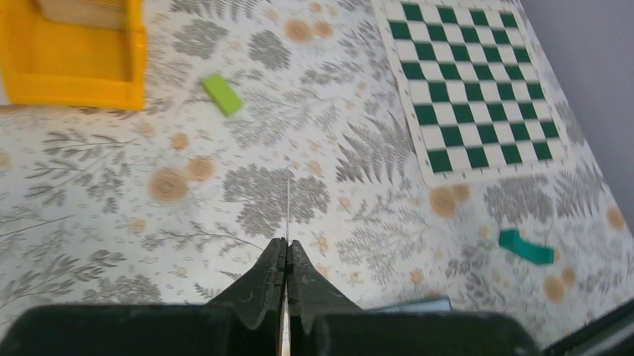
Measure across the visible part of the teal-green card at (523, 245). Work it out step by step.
Real size ≈ 8.3 cm
Edges: (500, 233), (553, 261)
Size in pixels = sqrt((553 - 500)^2 + (261 - 233)^2) = 60 px
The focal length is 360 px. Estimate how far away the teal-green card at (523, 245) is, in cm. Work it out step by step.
Distance = focal length * real size / size in pixels = 360 * 8.3 / 60 = 49.8 cm
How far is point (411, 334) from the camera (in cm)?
3.2
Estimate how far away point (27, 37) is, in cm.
35.7
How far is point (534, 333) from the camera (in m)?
0.495
